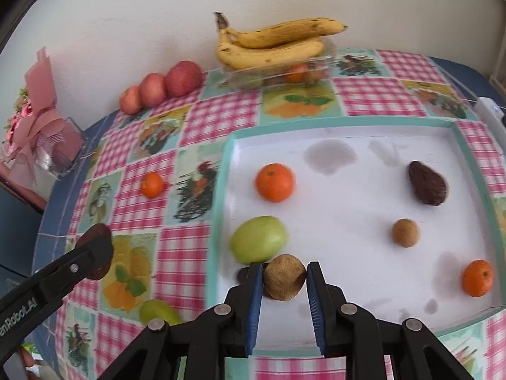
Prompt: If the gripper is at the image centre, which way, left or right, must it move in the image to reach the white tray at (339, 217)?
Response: right

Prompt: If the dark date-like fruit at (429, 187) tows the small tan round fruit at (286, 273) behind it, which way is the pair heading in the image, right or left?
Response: right

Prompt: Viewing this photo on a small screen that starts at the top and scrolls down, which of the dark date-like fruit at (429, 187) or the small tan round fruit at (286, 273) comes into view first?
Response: the dark date-like fruit

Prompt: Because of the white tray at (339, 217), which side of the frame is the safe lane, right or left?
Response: left

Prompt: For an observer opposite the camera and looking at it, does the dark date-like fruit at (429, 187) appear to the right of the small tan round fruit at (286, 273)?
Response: no

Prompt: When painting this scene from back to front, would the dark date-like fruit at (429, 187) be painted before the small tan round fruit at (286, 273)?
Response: yes

